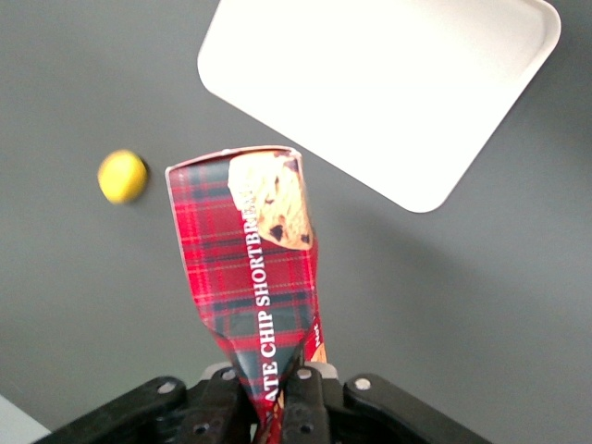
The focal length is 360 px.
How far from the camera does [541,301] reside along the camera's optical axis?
456 millimetres

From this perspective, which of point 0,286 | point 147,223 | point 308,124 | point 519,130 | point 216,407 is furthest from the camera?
point 0,286

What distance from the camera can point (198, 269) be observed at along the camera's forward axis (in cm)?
10.8

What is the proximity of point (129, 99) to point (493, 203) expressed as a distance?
52.7 centimetres

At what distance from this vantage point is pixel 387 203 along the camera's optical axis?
47.5 centimetres

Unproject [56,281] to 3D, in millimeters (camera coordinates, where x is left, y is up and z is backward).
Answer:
(434, -98, -640)

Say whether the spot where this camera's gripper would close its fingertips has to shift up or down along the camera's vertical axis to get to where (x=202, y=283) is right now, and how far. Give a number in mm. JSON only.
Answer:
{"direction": "up", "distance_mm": 35}

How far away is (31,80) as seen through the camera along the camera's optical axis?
0.558 meters

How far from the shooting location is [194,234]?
10.7cm

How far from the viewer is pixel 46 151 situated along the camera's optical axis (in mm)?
582

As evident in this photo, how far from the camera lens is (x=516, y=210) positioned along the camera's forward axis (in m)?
0.438

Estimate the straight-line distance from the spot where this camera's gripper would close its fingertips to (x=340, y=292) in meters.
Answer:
0.366

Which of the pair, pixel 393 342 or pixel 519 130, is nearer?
pixel 519 130

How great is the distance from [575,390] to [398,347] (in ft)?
0.748

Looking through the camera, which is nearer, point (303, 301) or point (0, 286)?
point (303, 301)

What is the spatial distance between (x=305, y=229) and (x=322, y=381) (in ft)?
0.173

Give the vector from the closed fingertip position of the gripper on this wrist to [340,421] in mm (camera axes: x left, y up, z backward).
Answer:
(-25, -5, 57)

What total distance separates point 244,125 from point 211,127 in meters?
0.051

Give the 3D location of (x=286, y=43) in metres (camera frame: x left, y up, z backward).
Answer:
(0.016, 0.237, -0.462)

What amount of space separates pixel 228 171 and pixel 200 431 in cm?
6.9

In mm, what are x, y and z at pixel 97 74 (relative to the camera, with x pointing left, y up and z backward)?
(301, 228, -533)

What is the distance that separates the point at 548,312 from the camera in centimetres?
45.7

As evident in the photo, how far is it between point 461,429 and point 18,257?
2.578 feet

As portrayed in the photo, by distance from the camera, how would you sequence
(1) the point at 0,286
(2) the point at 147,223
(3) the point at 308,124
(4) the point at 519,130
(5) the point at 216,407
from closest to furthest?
(5) the point at 216,407
(4) the point at 519,130
(3) the point at 308,124
(2) the point at 147,223
(1) the point at 0,286

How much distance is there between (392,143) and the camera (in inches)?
18.12

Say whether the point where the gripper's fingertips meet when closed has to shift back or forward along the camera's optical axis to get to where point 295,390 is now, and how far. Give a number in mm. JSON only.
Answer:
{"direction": "back", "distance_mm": 57}
